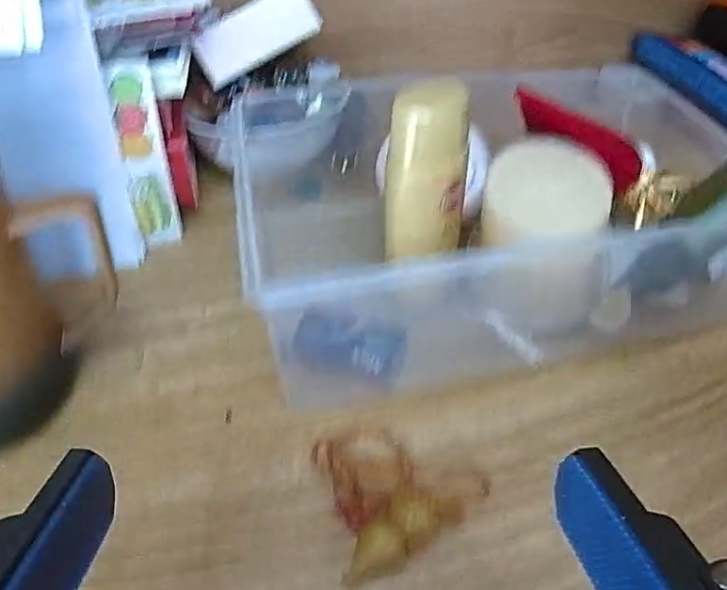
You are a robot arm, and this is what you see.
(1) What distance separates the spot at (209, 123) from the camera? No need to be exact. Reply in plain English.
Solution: The distance from the camera to the spot at (209, 123) is 12 inches.
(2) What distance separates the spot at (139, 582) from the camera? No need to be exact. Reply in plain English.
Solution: The distance from the camera to the spot at (139, 582) is 7 inches.
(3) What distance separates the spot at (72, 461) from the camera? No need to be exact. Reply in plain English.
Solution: The distance from the camera to the spot at (72, 461) is 4 inches.
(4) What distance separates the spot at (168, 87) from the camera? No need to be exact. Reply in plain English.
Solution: The distance from the camera to the spot at (168, 87) is 11 inches.
